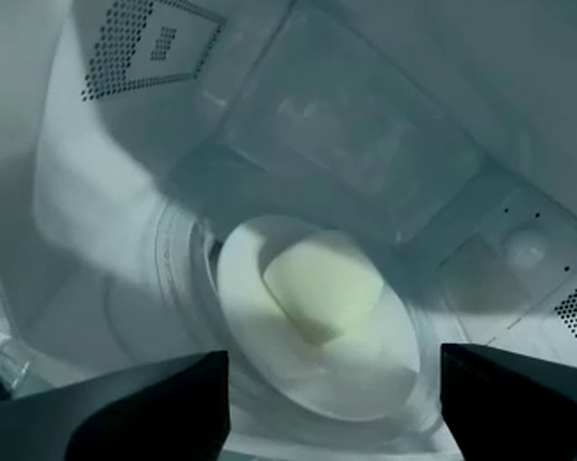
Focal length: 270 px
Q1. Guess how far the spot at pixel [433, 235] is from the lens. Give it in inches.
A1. Looks like 11.9 inches.

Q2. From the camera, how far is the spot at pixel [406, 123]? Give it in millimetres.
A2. The depth is 270 millimetres.

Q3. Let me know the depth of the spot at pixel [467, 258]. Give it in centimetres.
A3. 24.3 centimetres, roughly.

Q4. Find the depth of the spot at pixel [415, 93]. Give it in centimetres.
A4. It's roughly 24.9 centimetres from the lens.

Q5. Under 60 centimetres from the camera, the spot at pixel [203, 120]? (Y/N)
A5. Y

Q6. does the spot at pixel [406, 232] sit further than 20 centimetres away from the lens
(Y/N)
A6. Y

